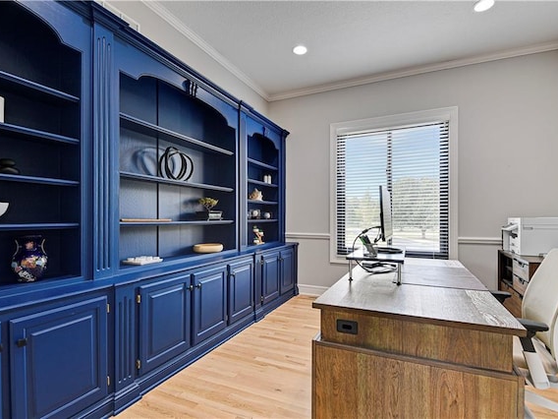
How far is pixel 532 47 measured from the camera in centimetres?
319

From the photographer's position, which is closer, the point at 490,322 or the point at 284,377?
the point at 490,322

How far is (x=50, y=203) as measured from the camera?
6.24 feet

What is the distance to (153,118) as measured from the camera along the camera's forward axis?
2.71m

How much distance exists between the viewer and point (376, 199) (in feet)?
13.3

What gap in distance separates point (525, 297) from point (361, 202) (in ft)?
8.01

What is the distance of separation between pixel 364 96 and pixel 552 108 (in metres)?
2.06

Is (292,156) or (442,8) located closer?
(442,8)

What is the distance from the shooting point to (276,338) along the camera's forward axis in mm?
2905

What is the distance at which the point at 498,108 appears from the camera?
337 centimetres

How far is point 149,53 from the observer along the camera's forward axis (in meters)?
2.27

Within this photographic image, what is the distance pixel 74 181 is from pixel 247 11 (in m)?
2.11

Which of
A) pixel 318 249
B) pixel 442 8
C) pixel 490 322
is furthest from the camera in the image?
pixel 318 249

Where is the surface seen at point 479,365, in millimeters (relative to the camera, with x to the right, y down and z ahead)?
(835, 647, 1207)

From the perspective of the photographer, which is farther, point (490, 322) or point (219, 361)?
point (219, 361)

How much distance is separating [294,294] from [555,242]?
3.03 meters

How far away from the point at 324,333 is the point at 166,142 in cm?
230

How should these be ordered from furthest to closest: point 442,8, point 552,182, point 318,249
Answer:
point 318,249 > point 552,182 > point 442,8

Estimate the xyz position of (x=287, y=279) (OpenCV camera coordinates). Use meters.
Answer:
(0.12, 0.99, 4.14)

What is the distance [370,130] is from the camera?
4.02m

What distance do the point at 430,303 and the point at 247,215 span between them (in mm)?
2471

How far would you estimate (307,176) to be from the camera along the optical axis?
14.5 feet

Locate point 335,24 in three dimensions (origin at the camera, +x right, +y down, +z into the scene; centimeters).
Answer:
(56, -181, 287)
